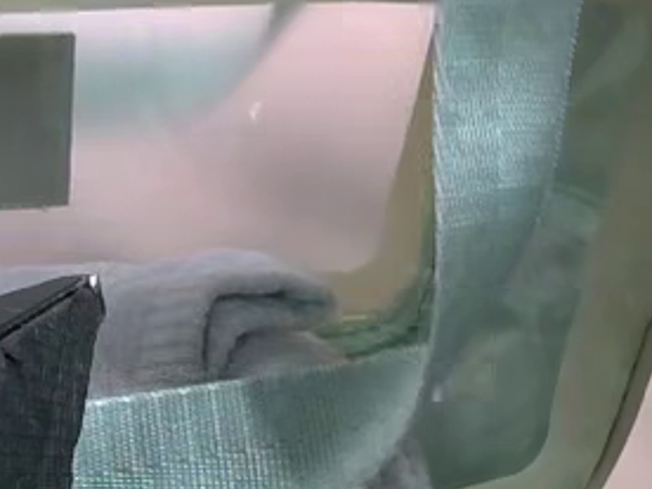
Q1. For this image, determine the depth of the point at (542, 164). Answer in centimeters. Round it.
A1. That's 15 cm.

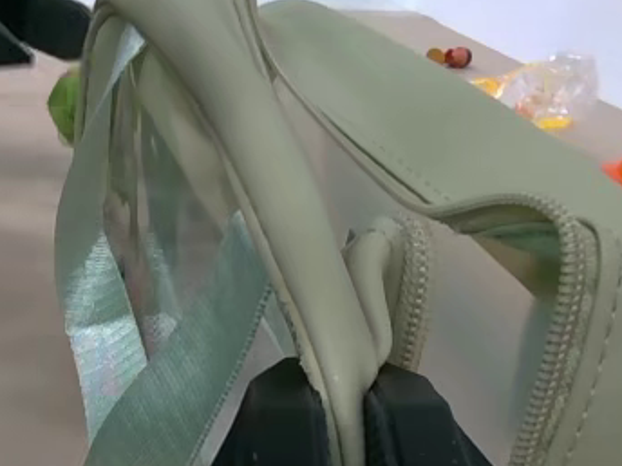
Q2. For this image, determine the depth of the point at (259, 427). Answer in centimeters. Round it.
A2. That's 7 cm.

